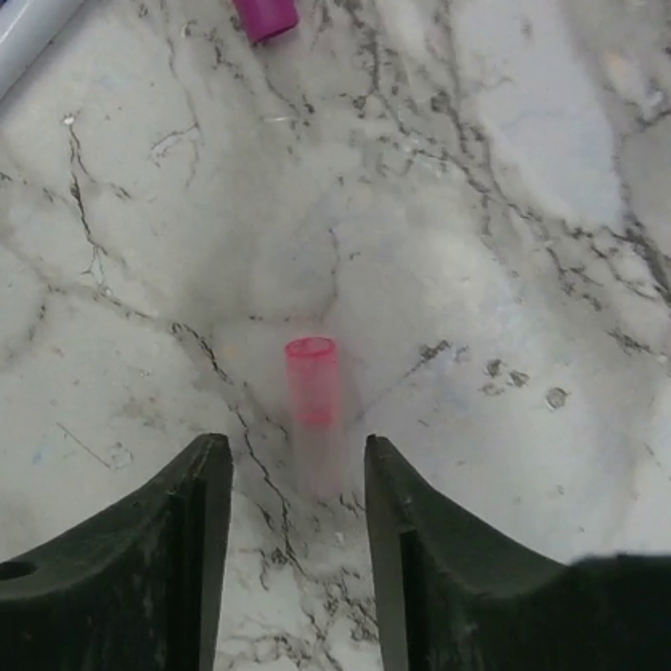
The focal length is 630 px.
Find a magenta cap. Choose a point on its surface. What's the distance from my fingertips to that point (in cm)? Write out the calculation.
Where the fingertips would meet: pixel (294, 450), depth ≈ 14.9 cm
Magenta cap: pixel (264, 2), depth ≈ 11.9 cm
Forward = object depth - fingertip depth = 11.9 - 14.9 = -3.0 cm
Right of the fingertips ≈ -0.5 cm
Down from the fingertips ≈ -8.9 cm
Distance = √(forward² + right² + down²) = √((-3.0)² + (-0.5)² + (-8.9)²) = 9.4 cm
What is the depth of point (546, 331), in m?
0.155
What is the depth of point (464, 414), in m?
0.162
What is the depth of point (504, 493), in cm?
17.2
